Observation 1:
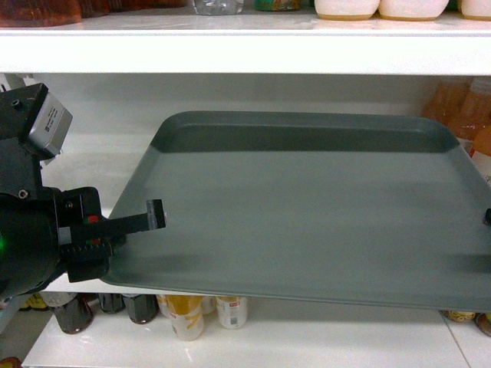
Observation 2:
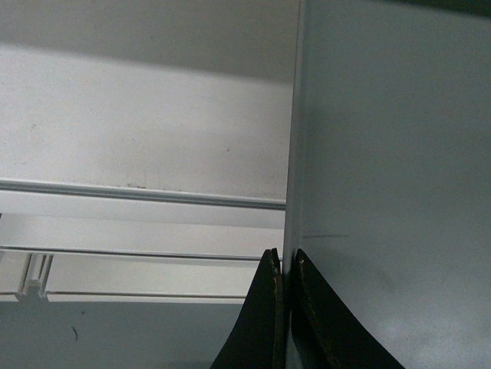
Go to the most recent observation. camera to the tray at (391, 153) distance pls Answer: About 117 mm.
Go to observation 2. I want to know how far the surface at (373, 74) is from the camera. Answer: About 122 mm.
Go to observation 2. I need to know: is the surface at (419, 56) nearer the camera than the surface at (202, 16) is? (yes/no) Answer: Yes.
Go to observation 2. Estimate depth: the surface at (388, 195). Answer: About 113 mm.
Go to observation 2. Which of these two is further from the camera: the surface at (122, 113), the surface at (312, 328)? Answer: The surface at (122, 113).
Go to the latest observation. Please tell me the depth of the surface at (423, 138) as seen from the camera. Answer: About 123 mm.
